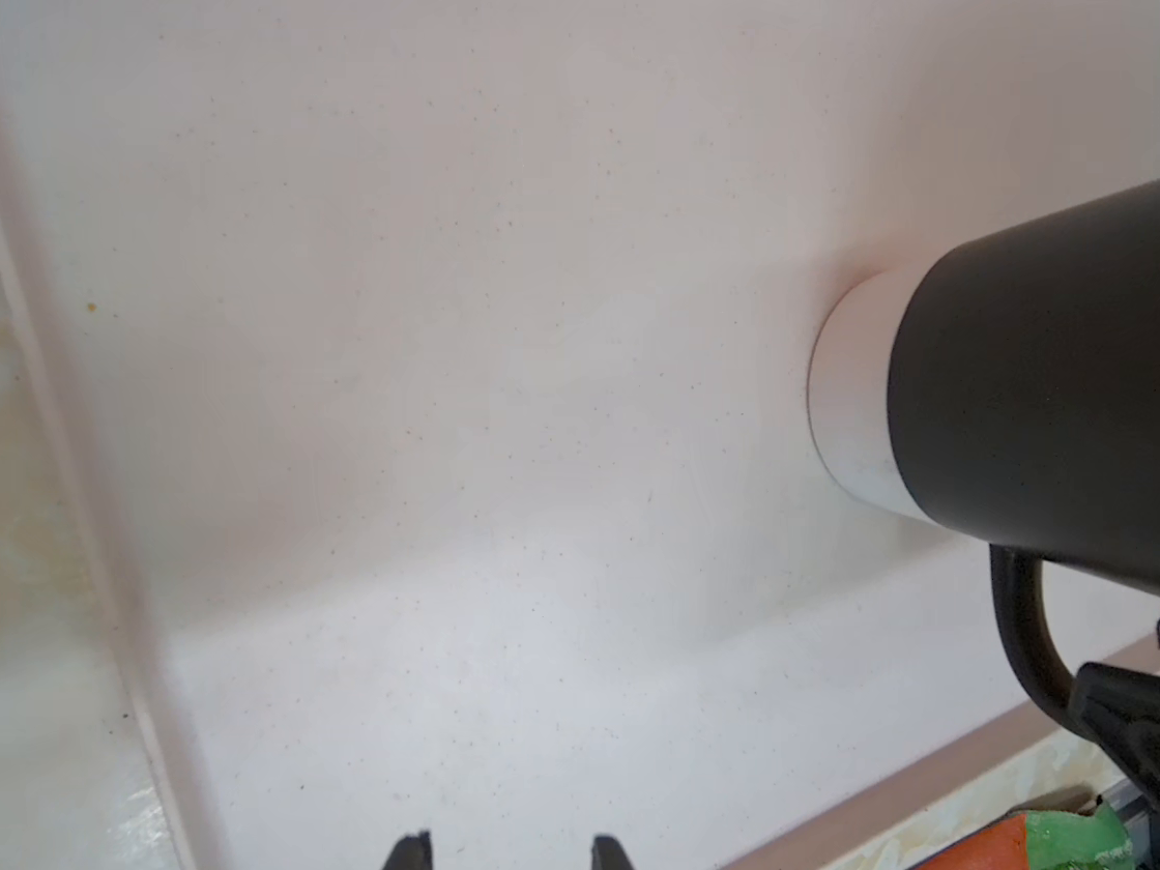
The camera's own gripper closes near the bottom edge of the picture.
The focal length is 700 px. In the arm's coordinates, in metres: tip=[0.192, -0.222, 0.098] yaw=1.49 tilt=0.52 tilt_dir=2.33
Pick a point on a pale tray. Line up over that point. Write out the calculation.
Pale tray: pixel (498, 295)
Spot straight below the gripper: (392, 663)
Offset right in the image ≈ 0.027 m
Offset up in the image ≈ 0.084 m
Image right, in the arm's axes = (cos(yaw), sin(yaw)) = (cos(1.49), sin(1.49)) = (0.081, 0.997)
Image up, in the arm's axes = (-sin(yaw), cos(yaw)) = (-0.997, 0.081)
Move = offset right × image right + offset up × image up = 0.027 × (0.081, 0.997) + 0.084 × (-0.997, 0.081) = (-0.082, 0.034) m
New position = tip + move = (0.192, -0.222) + (-0.082, 0.034) = (0.110, -0.188) m
Distance to move = √((-0.082)² + 0.034²) = 0.089 m
Lined up to begin with (within 0.02 m)? 0.089 ≥ 0.02, so no
